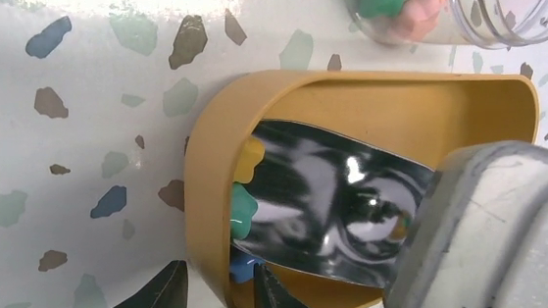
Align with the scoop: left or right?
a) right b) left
a
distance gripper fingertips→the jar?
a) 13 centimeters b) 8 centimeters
a
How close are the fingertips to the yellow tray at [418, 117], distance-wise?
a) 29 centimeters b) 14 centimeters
b
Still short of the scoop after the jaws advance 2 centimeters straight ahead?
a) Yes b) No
a
